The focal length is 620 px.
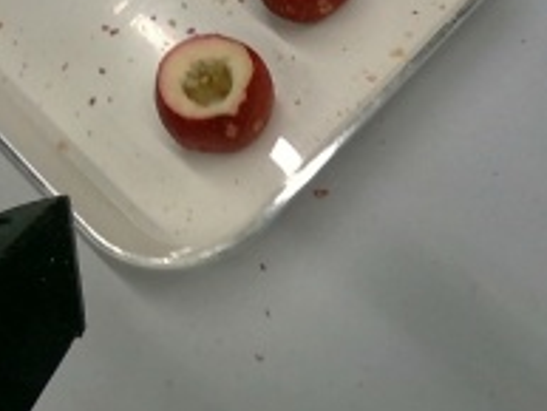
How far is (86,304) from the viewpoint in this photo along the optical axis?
0.168 metres

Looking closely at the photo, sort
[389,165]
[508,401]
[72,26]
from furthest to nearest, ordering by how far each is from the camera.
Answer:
[72,26] > [389,165] > [508,401]

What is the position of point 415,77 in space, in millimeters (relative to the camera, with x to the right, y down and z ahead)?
(41, -37, 173)

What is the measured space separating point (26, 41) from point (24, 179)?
0.146 ft

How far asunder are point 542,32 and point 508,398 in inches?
3.98

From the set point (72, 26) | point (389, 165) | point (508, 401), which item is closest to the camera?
point (508, 401)

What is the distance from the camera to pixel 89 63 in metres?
0.185

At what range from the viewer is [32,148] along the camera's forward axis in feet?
0.571

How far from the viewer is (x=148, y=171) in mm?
173

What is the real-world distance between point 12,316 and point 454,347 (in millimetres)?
109

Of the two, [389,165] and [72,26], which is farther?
[72,26]

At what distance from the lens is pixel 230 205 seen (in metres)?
0.167

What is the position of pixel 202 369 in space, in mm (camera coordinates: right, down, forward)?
(-18, 41, 159)

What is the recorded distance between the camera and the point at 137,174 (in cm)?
17.3

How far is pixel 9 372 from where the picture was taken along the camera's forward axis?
0.250ft

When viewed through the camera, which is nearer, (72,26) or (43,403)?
(43,403)

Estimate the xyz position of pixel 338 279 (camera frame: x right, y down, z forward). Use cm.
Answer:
(1.7, 1.9, 16.0)

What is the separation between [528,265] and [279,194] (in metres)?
0.066

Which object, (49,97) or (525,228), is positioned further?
(49,97)

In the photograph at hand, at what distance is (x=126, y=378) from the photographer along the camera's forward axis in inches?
6.34

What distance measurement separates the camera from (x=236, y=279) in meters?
0.164

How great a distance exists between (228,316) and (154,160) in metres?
0.048

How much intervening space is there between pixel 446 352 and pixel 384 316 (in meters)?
0.017
